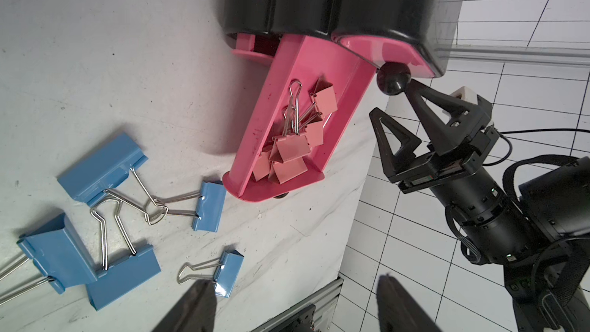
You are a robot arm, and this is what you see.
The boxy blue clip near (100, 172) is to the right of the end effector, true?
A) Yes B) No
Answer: B) No
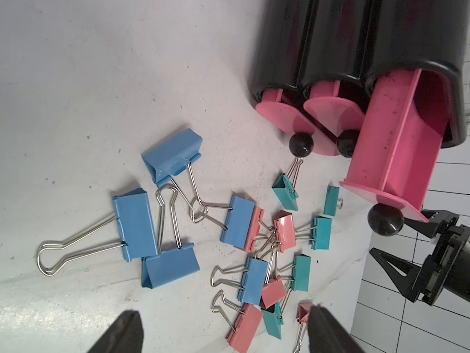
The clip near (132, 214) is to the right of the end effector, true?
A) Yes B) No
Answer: B) No
